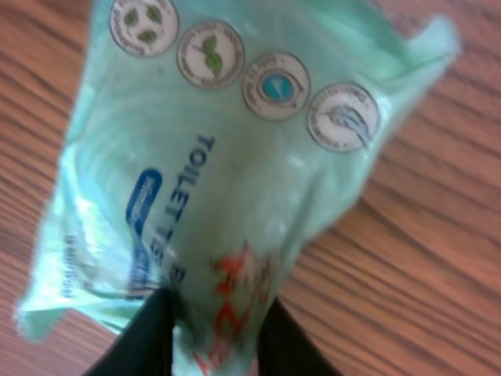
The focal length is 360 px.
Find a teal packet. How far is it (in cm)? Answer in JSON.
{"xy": [255, 81], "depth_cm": 8.4}
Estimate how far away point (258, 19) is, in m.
0.08
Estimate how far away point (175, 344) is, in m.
0.09
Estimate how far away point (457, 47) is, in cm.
9.3
